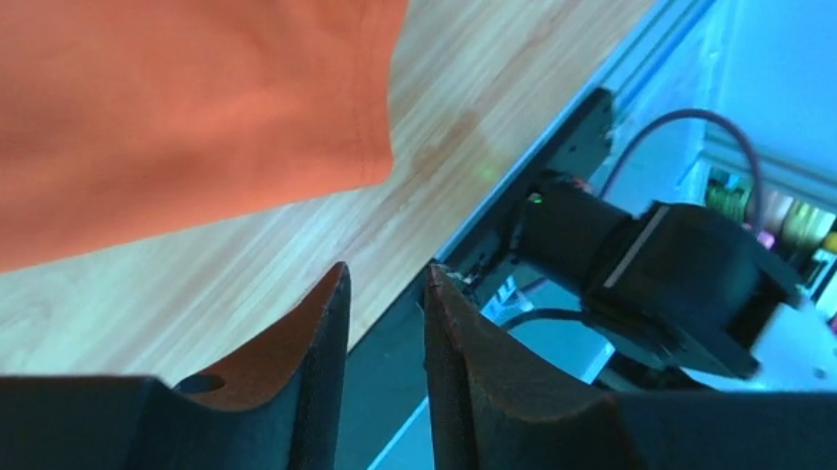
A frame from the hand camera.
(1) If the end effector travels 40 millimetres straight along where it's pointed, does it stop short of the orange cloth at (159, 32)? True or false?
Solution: true
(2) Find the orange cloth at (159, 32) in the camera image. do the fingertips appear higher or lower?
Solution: lower
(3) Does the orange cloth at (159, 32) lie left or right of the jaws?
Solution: left
